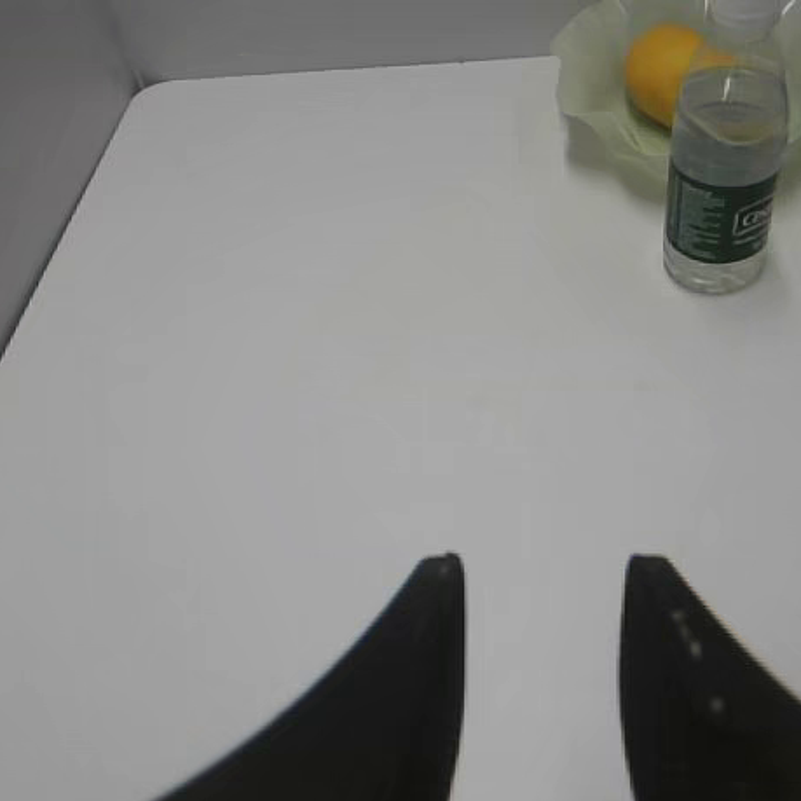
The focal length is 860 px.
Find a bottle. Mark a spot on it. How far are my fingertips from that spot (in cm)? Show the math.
Where the fingertips would meet: at (537, 615), depth ≈ 12.0 cm
Bottle: at (733, 105), depth ≈ 42.0 cm
Ahead = object depth − fingertip depth = 42.0 − 12.0 = 30.0 cm
Right of the fingertips ≈ 10.1 cm
Down from the fingertips ≈ -17.0 cm
Total distance = √(ahead² + right² + down²) = √(30.0² + 10.1² + (-17.0)²) = 35.9 cm
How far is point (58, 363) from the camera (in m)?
0.493
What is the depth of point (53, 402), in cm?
47.4
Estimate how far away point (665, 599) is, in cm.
10.2
